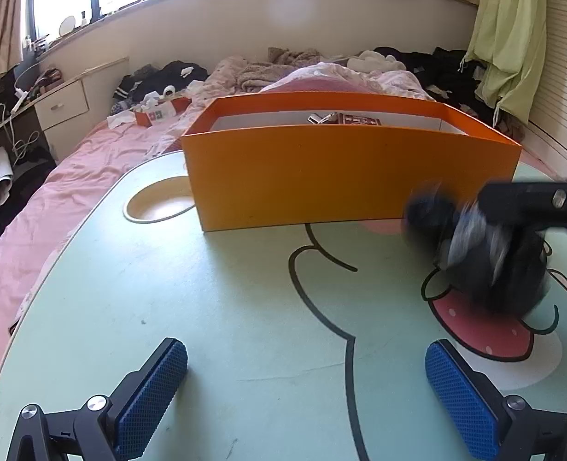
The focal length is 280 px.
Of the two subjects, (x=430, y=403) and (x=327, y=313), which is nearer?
(x=430, y=403)

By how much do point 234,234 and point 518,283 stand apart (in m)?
0.168

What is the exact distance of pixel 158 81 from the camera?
3.853ft

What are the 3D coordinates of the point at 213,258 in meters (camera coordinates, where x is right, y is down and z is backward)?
(-0.043, 0.016, -0.169)

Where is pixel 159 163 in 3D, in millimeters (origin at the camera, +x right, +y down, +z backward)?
(-143, -79, -300)

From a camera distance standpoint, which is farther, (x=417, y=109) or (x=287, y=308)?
(x=417, y=109)

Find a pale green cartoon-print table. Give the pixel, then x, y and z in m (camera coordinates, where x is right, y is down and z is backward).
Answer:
(224,320), at (-0.030, 0.044, -0.133)

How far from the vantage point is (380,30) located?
97.4 cm

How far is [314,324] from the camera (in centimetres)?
12.8

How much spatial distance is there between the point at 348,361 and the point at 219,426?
6.2cm

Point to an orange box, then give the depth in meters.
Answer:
(352, 178), 0.169 meters

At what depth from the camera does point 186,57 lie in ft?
3.912

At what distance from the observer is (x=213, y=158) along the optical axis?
15.8 centimetres

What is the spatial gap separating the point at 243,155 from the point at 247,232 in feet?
0.173

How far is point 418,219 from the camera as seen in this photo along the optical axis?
0.139 metres

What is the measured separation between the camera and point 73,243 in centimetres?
19.7

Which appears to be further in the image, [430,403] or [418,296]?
[418,296]

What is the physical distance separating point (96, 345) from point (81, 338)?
1.5cm

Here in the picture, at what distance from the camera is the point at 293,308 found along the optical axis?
0.448ft
